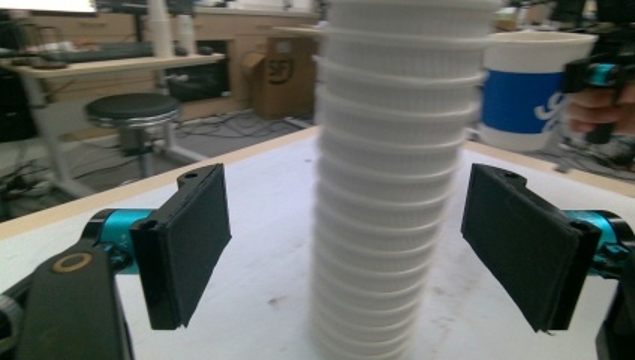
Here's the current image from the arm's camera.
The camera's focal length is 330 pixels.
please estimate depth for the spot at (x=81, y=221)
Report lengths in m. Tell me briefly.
0.35m from the camera.
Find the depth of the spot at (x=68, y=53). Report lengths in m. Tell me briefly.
1.25m or so.
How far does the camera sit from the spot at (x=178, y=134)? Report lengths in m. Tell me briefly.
Somewhere near 2.38m.
